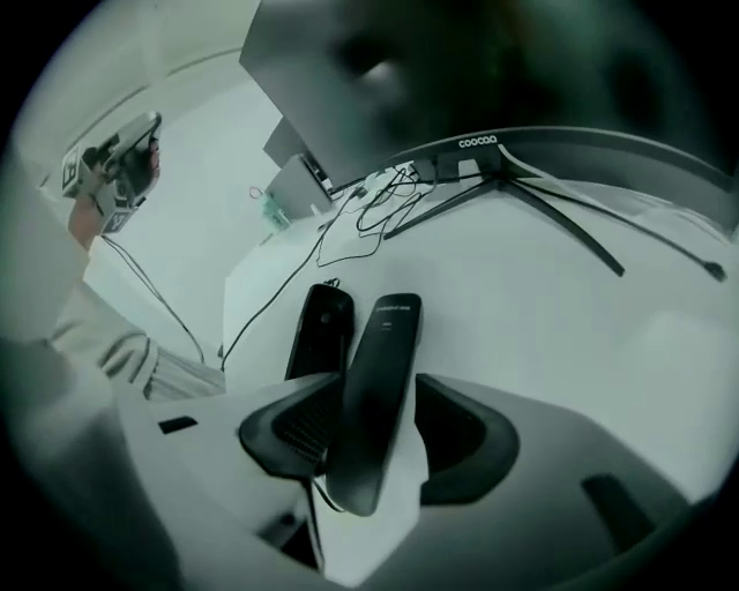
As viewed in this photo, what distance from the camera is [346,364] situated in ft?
0.636

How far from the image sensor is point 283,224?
985mm

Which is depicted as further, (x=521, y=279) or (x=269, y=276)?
(x=269, y=276)

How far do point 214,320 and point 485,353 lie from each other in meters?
2.526

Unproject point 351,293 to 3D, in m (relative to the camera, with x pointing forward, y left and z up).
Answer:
(0.268, 0.035, -0.004)

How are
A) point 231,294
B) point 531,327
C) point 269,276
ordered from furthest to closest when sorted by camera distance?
point 231,294 → point 269,276 → point 531,327

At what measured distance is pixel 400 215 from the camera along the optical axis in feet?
1.168

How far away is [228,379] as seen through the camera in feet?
0.947

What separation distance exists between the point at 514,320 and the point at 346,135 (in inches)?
14.03

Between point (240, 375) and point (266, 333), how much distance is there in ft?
0.335

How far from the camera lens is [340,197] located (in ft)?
2.697

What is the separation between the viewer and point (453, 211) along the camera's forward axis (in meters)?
0.268

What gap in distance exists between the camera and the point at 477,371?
12.5 cm

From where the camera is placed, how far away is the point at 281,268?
1.750 ft

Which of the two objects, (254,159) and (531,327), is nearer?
(531,327)

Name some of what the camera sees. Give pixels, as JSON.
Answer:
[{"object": "telephone", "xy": [379, 394]}]

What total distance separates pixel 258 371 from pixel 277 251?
60.9 centimetres

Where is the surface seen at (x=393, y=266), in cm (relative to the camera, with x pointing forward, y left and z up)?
(26.2, -2.9, 3.8)
